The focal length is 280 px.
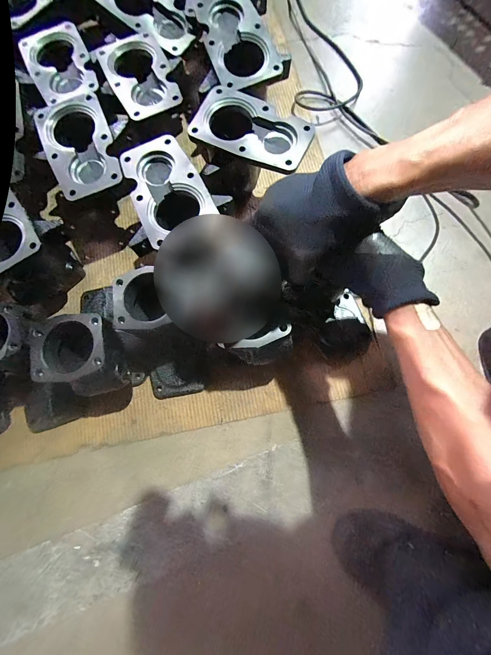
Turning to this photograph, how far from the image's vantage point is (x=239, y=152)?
1.427ft

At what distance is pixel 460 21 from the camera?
641 millimetres

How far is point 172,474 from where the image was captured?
0.455 metres

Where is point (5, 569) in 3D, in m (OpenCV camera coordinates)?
(-0.368, 0.371, 0.428)

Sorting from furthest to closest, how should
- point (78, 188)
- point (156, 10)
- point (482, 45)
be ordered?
1. point (482, 45)
2. point (156, 10)
3. point (78, 188)

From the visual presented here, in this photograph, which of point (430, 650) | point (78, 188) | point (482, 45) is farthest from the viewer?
point (482, 45)

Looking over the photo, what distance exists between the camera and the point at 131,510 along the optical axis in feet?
1.464

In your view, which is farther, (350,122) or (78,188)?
(350,122)

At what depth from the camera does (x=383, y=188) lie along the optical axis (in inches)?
8.99

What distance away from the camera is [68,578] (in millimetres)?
424

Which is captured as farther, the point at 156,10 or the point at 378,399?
the point at 156,10

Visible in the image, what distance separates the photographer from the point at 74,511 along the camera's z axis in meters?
0.446

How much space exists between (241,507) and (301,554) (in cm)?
10.8

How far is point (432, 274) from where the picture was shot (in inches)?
20.99

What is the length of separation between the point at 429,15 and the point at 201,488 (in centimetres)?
113.5

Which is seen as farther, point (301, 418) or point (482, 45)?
point (482, 45)

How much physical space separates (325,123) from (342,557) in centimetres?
78.7

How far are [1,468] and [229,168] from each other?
647mm

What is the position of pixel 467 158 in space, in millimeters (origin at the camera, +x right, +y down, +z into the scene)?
(168, -128, 212)

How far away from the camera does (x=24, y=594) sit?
16.53 inches

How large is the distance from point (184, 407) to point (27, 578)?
33.8cm

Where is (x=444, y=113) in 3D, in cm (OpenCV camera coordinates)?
(46.6, -50.0, 65.2)

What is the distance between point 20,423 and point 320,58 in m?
0.965
